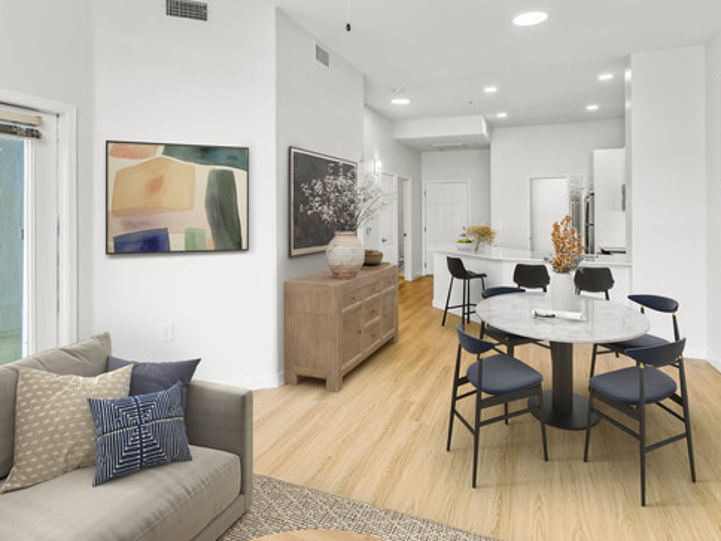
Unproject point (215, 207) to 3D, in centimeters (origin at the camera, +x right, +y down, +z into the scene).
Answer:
(-107, -46, 358)

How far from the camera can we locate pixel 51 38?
2896 millimetres

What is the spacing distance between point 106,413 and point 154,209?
1.92 m

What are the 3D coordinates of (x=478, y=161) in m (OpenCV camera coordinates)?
(2.27, -2.10, 9.62)

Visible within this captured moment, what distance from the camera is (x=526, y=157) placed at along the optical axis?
339 inches

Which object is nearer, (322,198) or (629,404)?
(629,404)

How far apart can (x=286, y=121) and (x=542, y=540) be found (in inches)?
127

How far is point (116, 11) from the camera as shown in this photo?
3.24 meters

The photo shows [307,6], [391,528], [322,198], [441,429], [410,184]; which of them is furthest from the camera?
[410,184]

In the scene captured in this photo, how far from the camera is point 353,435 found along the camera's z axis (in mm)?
3040

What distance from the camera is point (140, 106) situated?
333 cm

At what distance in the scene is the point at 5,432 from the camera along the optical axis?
171 centimetres

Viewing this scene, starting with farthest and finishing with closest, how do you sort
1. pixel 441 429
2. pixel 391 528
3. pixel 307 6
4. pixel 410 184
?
pixel 410 184 > pixel 307 6 > pixel 441 429 > pixel 391 528

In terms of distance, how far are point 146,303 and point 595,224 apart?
583cm

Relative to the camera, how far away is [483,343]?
2465 mm

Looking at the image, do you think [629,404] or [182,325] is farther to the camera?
[182,325]

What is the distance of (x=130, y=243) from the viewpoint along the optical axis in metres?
3.33

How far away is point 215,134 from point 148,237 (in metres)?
0.89

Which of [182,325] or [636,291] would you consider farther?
[636,291]

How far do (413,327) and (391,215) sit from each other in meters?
3.29

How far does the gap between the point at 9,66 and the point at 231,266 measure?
5.89ft

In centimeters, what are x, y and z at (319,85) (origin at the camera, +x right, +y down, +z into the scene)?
(-37, -166, 444)

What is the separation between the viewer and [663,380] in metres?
2.61
